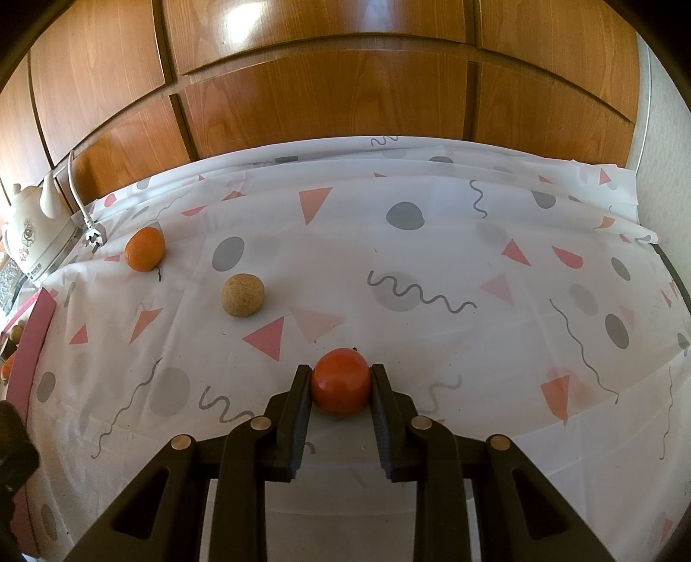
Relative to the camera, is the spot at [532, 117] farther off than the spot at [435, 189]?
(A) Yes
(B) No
A
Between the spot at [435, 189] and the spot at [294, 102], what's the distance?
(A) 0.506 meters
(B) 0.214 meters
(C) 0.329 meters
B
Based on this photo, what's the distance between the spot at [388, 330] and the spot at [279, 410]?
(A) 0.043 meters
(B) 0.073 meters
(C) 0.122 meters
B
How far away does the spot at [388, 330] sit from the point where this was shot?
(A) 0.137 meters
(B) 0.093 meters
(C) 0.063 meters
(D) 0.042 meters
A
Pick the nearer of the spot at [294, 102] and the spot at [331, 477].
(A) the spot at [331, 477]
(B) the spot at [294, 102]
A
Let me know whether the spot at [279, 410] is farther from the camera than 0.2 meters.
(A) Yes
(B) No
B
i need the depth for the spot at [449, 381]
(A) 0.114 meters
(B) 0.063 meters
A
